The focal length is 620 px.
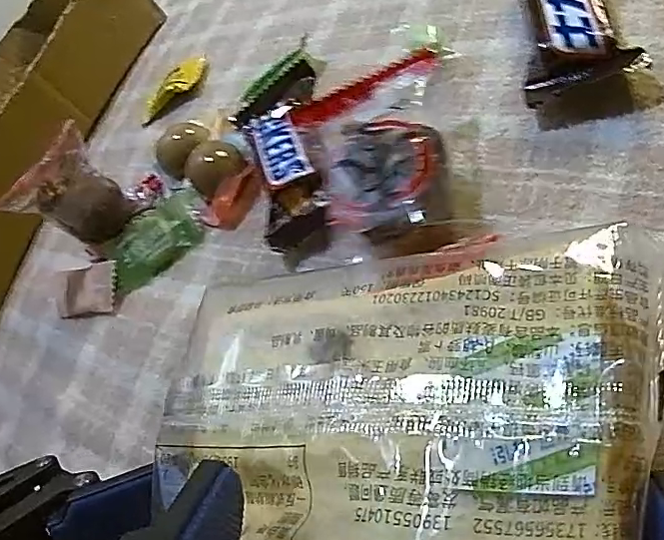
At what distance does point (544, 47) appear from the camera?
0.176 m

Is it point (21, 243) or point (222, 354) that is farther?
point (21, 243)

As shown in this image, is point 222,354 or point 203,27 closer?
point 222,354

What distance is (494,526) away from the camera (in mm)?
97

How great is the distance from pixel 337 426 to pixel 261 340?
0.108ft

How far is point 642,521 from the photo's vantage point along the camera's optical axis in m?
0.091

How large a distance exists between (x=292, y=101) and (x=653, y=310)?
6.46 inches

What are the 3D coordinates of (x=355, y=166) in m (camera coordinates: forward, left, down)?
(0.173, -0.006, -0.029)

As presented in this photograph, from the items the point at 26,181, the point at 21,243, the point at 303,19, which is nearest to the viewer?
the point at 26,181

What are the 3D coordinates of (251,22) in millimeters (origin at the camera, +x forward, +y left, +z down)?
(324, 48, -138)

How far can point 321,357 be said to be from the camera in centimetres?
13.3

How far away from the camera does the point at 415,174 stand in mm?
166

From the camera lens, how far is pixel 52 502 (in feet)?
0.491

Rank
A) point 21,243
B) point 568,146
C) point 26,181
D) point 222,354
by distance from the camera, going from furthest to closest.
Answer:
1. point 21,243
2. point 26,181
3. point 568,146
4. point 222,354

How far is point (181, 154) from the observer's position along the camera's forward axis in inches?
10.77

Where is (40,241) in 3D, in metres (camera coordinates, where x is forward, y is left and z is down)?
(0.343, 0.177, -0.019)

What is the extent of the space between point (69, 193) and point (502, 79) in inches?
7.23

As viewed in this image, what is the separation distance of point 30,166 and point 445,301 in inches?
12.03

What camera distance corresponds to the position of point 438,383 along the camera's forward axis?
4.51 inches

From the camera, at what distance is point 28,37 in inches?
18.50

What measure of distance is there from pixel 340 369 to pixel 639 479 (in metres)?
0.064

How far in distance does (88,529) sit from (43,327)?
6.64 inches

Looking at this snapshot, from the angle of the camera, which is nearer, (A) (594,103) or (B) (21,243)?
(A) (594,103)
